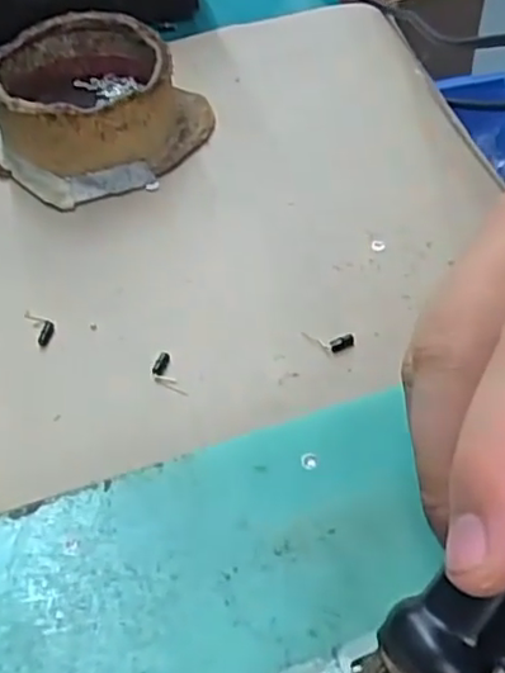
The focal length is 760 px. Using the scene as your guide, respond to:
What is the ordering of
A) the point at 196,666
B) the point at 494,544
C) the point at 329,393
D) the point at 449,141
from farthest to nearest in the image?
the point at 449,141, the point at 329,393, the point at 196,666, the point at 494,544

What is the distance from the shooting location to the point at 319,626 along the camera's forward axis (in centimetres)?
19.7

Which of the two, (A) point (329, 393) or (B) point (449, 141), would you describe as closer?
(A) point (329, 393)

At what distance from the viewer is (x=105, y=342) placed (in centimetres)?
30.2

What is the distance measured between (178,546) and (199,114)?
0.233m

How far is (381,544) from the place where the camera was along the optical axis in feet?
0.687

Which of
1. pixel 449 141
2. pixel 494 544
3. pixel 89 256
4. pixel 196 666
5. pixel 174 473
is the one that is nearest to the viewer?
pixel 494 544

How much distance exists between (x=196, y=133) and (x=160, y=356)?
0.419 feet

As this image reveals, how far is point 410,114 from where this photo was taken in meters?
0.377

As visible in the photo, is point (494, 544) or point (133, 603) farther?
point (133, 603)

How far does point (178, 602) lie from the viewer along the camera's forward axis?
7.80 inches

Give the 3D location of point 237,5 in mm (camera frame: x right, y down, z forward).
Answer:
(-9, -203, 457)

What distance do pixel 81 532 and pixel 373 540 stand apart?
0.257ft

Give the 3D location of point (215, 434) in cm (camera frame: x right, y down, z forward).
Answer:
(-1.3, 3.5, 27.7)

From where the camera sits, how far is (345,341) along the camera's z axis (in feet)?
0.954

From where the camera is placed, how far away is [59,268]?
0.324 meters

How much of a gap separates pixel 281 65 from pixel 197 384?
0.203m

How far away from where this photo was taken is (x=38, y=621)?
193mm

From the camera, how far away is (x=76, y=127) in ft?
1.064

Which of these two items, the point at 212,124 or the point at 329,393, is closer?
the point at 329,393

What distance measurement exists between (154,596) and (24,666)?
0.033m

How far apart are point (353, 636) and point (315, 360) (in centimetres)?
11.5

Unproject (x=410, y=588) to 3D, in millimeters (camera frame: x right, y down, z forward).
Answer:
(42, 66, 202)
